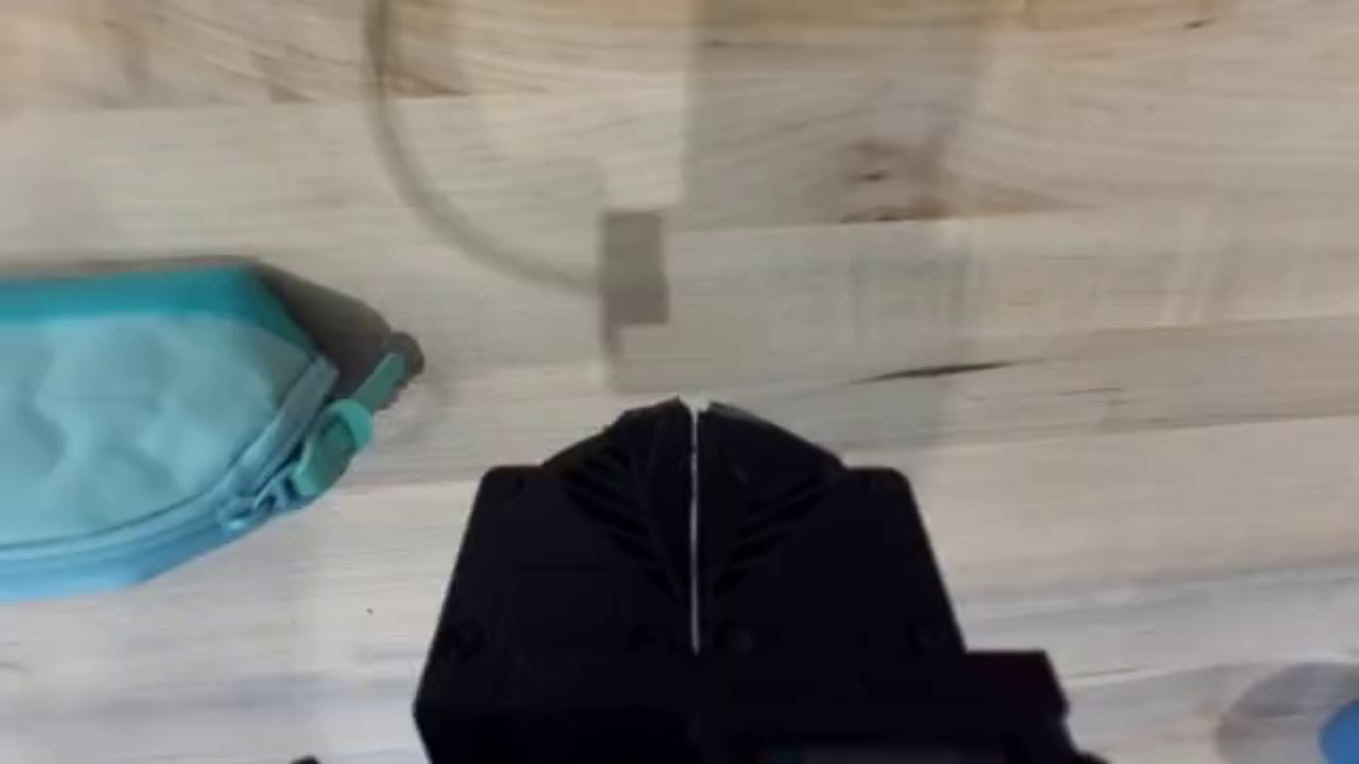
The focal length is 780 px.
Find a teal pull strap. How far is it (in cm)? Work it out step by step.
Position in the image: (342, 433)
Edge pixels: (327, 408), (369, 441)
Apparent size = √((369 − 327)² + (441 − 408)²) = 53 px
Real size ≈ 1.6 cm
Depth = focal length × real size ÷ apparent size = 780 × 1.6 ÷ 53 = 23.5 cm
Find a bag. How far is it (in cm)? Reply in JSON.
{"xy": [181, 431], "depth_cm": 20.2}
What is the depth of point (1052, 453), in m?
0.308
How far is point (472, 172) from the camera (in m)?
0.238
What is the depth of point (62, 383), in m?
0.207
